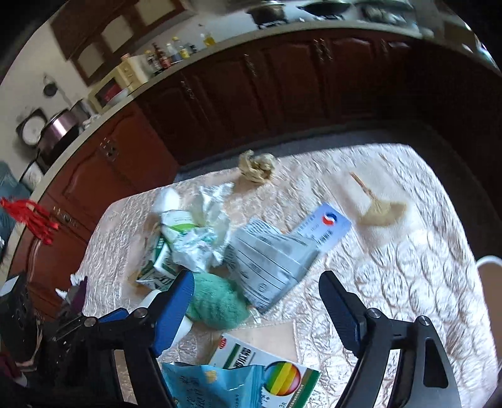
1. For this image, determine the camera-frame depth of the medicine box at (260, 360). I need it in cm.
14
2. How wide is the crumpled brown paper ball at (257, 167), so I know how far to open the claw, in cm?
6
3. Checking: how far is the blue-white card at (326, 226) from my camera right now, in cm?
23
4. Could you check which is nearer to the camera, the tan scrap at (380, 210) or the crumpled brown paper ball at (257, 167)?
tan scrap
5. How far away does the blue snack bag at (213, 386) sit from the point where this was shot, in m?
0.10
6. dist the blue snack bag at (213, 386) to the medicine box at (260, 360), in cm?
5
